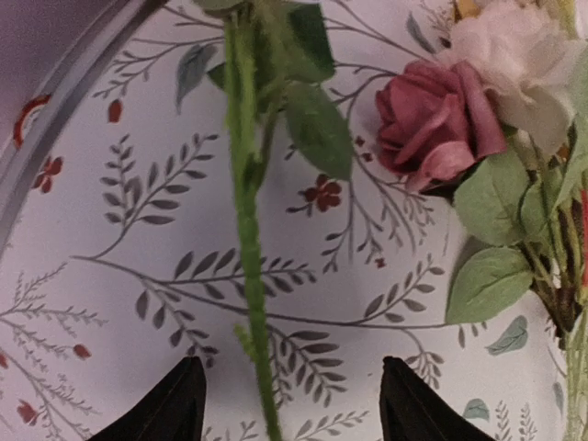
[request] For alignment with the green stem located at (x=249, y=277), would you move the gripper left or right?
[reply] Left, I think.
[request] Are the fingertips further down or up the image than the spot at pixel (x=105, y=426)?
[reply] In the image, the fingertips appear further up.
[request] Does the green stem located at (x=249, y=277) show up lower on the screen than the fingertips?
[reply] No.
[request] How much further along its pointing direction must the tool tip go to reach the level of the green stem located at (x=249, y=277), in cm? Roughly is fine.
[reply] Something like 2cm.
